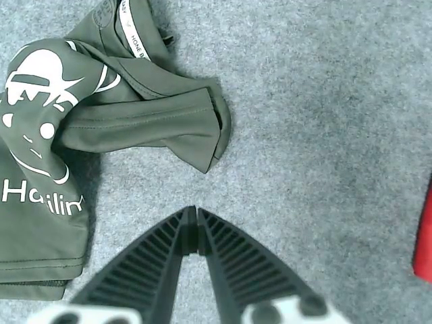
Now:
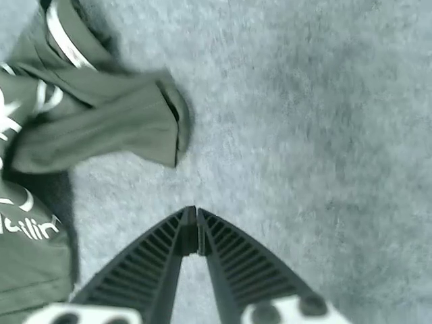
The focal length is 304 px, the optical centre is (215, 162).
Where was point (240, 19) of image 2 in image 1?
[295, 46]
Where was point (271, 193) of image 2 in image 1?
[291, 216]
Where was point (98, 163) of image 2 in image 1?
[132, 153]
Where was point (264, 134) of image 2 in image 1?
[295, 159]
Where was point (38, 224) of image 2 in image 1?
[65, 201]
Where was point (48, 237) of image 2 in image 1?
[70, 215]
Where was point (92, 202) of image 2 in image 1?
[118, 191]
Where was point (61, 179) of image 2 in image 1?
[94, 162]
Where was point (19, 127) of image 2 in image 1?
[77, 102]
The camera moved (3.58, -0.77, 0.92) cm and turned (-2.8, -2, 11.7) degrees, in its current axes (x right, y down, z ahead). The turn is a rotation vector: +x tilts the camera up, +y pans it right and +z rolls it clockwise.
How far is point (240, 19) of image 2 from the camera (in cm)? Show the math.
In image 1: (295, 46)
Lens distortion: small
Corrected for the turn = (295, 46) rotated by (2.8, 2, -11.7) degrees = (281, 12)
Disparity in x = 281 - 240 = 41 px
Pixels from centre = 281 - 215 = 66 px
Depth = (focal length * move right - pixels from centre * move ahead) / disparity = (304 * 3.58 - 66 * 0.92) / 41 = (1088.32 - 60.72) / 41 = 1027.6 / 41 = 25.1 cm
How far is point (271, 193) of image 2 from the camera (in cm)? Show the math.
In image 1: (291, 216)
Lens distortion: small
Corrected for the turn = (291, 216) rotated by (2.8, 2, -11.7) degrees = (310, 184)
Disparity in x = 310 - 271 = 39 px
Pixels from centre = 310 - 215 = 95 px
Depth = (focal length * move right - pixels from centre * move ahead) / disparity = (304 * 3.58 - 95 * 0.92) / 39 = (1088.32 - 87.4) / 39 = 1000.92 / 39 = 25.7 cm
